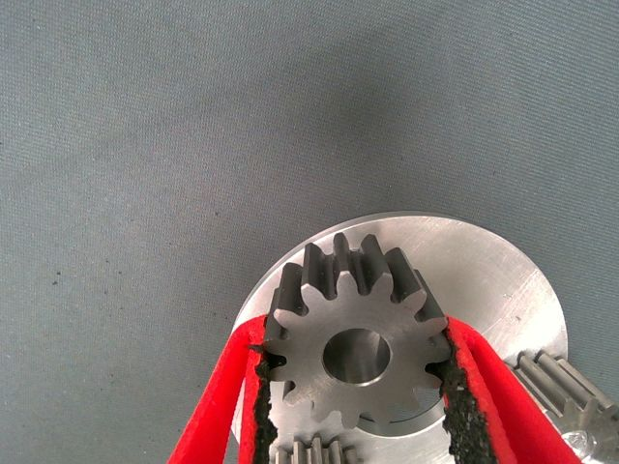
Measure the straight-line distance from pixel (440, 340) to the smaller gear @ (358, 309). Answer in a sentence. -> The direct distance between pixel (440, 340) and the smaller gear @ (358, 309) works out to 2.1cm.
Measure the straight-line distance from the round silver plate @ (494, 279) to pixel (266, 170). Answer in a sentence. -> The direct distance between the round silver plate @ (494, 279) and pixel (266, 170) works out to 9.3cm.
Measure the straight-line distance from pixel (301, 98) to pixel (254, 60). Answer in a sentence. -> The direct distance between pixel (301, 98) and pixel (254, 60) works out to 1.9cm.
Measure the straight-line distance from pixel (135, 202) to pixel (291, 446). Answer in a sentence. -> The direct distance between pixel (135, 202) and pixel (291, 446) works out to 11.5cm.
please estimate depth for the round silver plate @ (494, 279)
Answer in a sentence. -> The camera is separated from the round silver plate @ (494, 279) by 14.0cm.
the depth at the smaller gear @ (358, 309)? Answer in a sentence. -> The distance from the camera to the smaller gear @ (358, 309) is 8.1cm.
